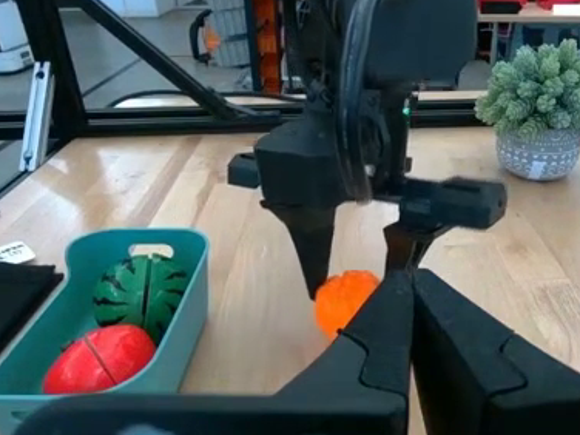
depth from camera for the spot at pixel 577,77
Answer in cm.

46.9 centimeters

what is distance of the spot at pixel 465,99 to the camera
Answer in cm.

74.1 centimeters

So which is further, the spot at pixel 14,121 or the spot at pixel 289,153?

The spot at pixel 14,121

